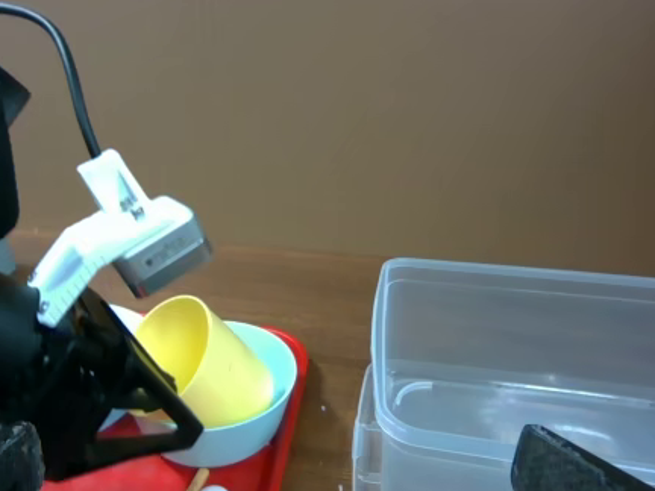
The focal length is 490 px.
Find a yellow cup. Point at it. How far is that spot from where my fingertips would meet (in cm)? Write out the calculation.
Where the fingertips would meet: at (276, 447), depth ≈ 9.5 cm
Yellow cup: at (223, 379), depth ≈ 30.7 cm
Forward = object depth − fingertip depth = 30.7 − 9.5 = 21.2 cm
Right of the fingertips ≈ -3.3 cm
Down from the fingertips ≈ 3.6 cm
Distance = √(forward² + right² + down²) = √(21.2² + (-3.3)² + 3.6²) = 21.8 cm
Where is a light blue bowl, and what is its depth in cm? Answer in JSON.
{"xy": [229, 443], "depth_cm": 30.6}
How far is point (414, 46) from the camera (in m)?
0.518
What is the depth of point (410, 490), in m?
0.241
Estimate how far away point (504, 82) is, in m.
0.516
